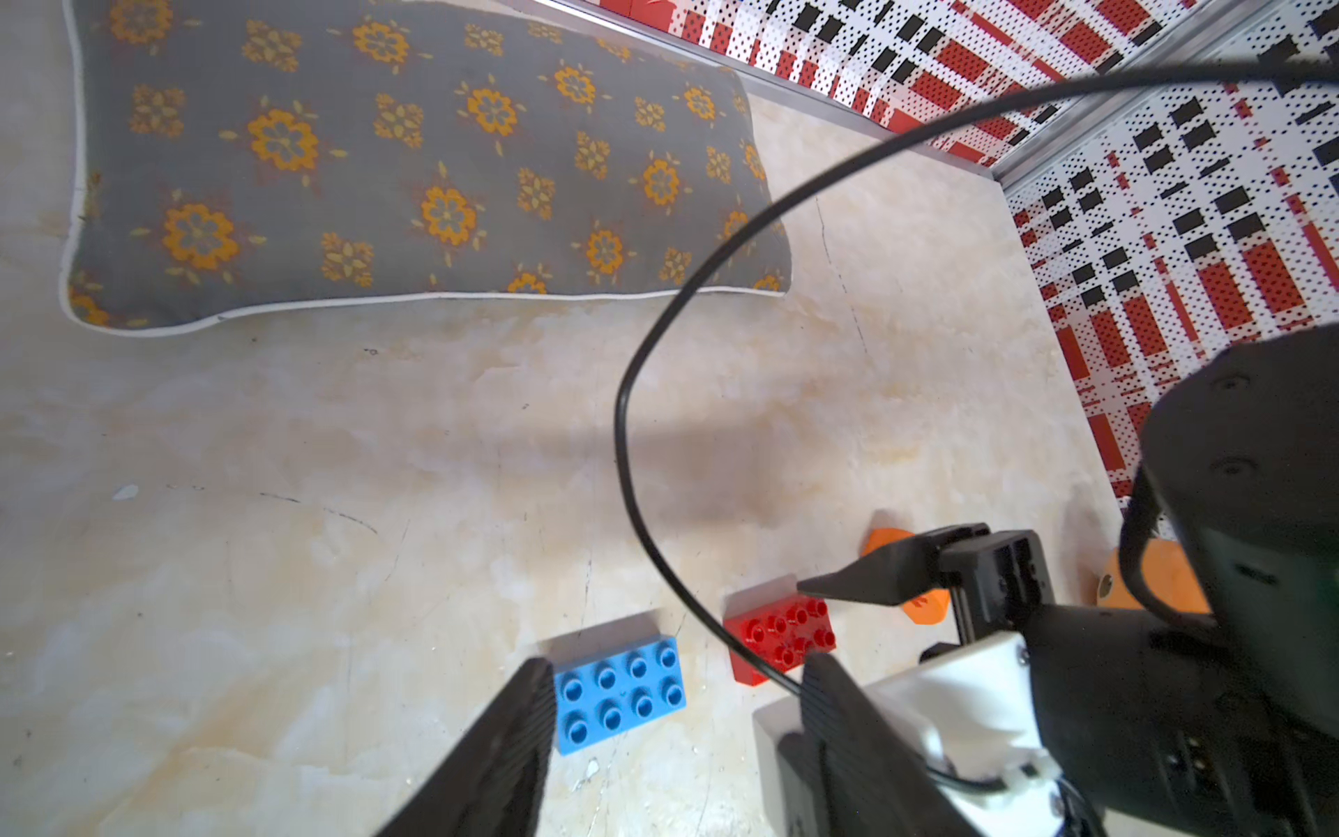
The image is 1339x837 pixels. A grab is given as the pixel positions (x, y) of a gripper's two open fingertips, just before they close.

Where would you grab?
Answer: [[607, 627], [623, 749]]

